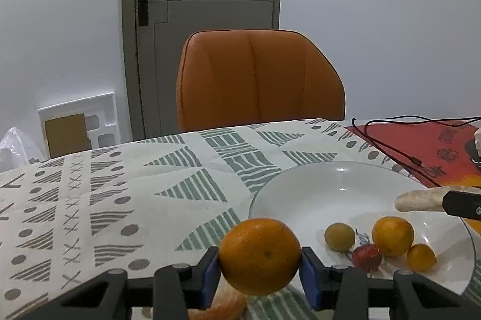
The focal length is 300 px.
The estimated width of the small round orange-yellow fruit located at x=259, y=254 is 0.038 meters.
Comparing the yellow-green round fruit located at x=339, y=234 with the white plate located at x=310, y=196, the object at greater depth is the white plate.
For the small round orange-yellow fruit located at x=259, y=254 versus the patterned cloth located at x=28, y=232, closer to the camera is the small round orange-yellow fruit.
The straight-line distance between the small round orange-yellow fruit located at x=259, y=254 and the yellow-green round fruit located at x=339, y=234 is 0.131 meters.
